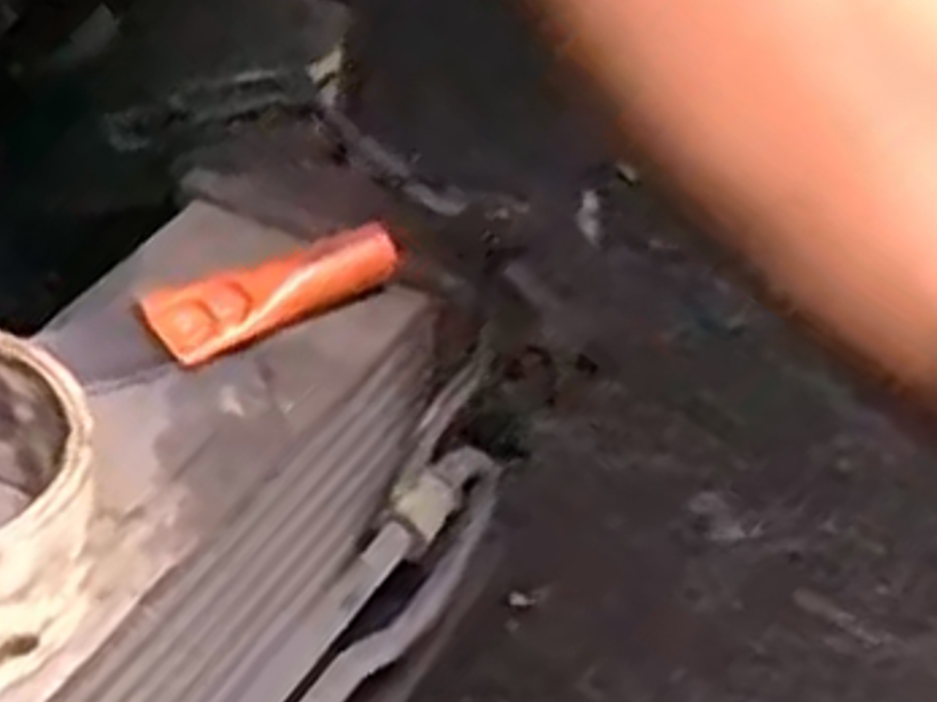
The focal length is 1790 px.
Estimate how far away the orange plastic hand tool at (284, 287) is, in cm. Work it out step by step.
Opposite edges: (149, 335), (400, 255)
Real span across the line of sight ≈ 8.1 cm
Span in the image = √((400 − 149)² + (335 − 255)²) = 263 px
Depth = focal length × real span ÷ span in the image = 1790 × 8.1 ÷ 263 = 55.1 cm
